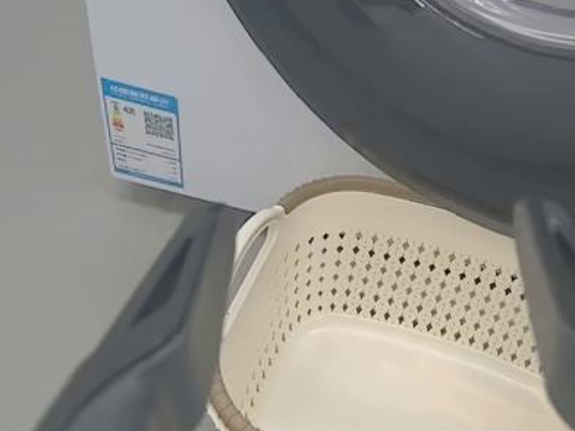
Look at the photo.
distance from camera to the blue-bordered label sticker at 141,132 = 59.2 centimetres
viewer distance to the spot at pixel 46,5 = 85.1 centimetres
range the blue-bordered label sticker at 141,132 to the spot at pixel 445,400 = 31.7 centimetres
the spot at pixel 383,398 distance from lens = 54.7 centimetres
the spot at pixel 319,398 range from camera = 54.4 centimetres
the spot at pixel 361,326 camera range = 57.9 centimetres
